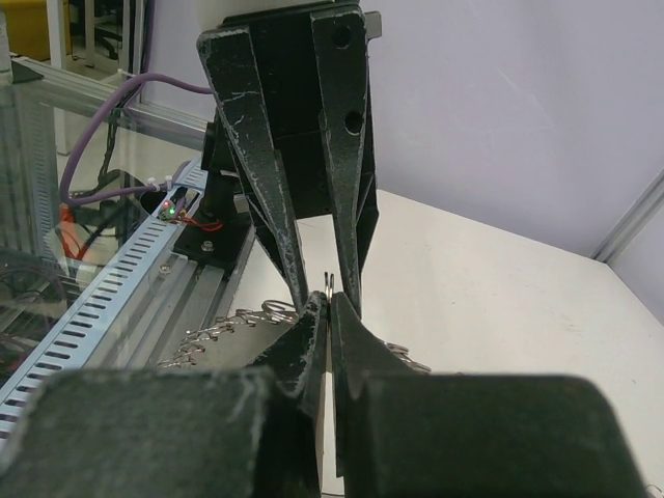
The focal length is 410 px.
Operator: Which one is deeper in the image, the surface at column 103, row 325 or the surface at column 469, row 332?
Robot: The surface at column 469, row 332.
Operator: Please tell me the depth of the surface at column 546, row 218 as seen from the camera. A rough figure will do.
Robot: Around 850 mm.
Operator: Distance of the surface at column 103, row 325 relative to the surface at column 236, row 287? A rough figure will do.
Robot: Around 129 mm.
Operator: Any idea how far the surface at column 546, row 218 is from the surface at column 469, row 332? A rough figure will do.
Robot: Around 485 mm.
